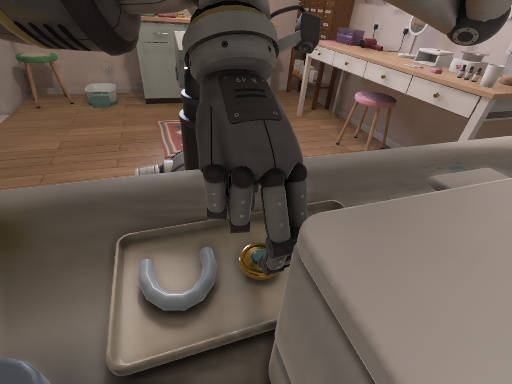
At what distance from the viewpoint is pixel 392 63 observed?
1.81 meters

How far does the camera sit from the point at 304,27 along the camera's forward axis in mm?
220

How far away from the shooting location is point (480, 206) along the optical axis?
0.12 meters

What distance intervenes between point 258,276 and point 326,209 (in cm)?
13.1

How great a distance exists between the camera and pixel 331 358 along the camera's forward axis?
0.09 metres

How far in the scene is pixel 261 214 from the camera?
0.29 metres

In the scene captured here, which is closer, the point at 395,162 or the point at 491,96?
the point at 395,162

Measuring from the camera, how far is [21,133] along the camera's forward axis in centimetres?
227.7

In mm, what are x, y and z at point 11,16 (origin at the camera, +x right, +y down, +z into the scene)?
(-152, -109, 167)

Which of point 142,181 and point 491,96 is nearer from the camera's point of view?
point 142,181

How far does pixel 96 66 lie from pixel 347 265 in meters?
3.88

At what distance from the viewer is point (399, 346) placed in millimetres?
68

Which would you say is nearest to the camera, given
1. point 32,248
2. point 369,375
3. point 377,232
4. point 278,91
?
point 369,375

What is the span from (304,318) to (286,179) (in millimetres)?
80

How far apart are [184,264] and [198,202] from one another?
93mm

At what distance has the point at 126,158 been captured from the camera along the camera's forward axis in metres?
2.06

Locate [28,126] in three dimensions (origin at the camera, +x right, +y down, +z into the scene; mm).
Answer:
(-2036, -586, 2396)

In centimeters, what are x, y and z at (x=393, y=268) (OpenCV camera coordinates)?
(4.6, 2.5, 8.9)

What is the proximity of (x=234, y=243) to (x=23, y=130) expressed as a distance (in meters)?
2.93

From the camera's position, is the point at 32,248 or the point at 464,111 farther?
the point at 464,111

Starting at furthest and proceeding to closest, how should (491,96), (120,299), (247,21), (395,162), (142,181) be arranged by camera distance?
(491,96)
(395,162)
(142,181)
(120,299)
(247,21)

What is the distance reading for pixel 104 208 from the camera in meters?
0.29
